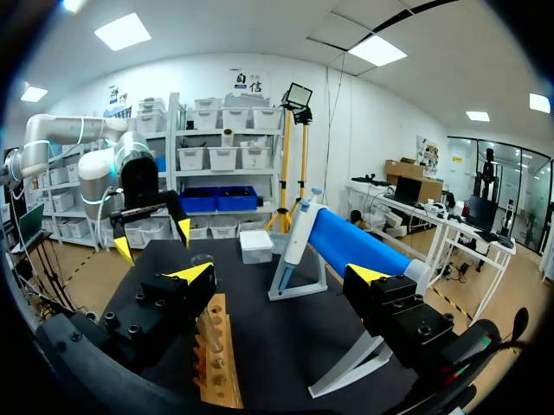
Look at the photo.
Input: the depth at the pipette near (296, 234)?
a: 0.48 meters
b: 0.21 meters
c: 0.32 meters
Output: c
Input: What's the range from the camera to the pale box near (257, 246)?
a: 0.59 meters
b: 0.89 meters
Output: a
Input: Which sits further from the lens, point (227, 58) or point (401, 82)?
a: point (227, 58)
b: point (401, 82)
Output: b
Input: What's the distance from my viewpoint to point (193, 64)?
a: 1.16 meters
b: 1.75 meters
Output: b
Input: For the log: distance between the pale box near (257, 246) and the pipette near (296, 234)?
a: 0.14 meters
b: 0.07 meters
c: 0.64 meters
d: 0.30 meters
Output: d
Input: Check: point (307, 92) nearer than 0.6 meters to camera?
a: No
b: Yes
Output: a
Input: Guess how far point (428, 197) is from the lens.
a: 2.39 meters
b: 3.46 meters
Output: a
